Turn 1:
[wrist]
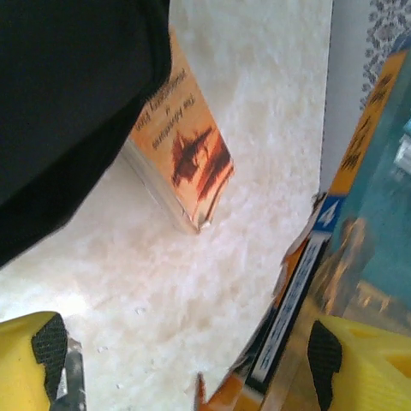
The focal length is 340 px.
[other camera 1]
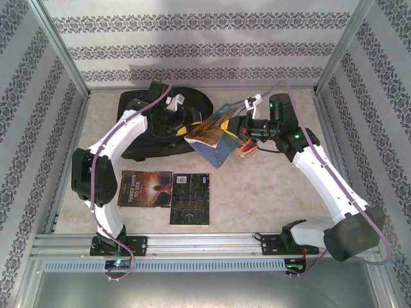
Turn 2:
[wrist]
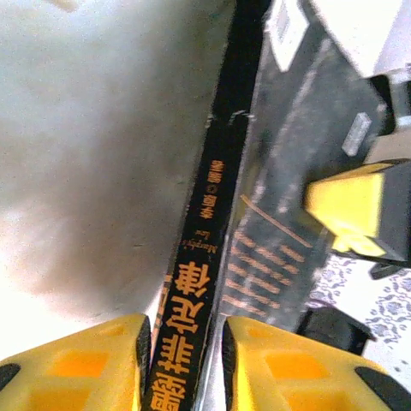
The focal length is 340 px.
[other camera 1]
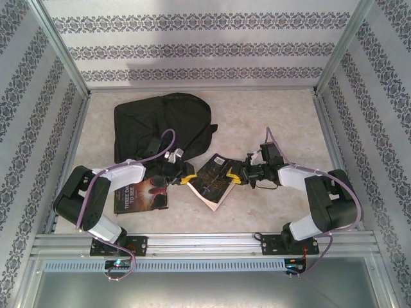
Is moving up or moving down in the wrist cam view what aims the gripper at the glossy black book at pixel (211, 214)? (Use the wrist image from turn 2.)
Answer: Up.
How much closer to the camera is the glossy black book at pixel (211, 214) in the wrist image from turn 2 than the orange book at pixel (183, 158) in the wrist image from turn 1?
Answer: 9.0 in.
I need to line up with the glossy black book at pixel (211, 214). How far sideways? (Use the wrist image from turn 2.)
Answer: Right: 0.3 in.
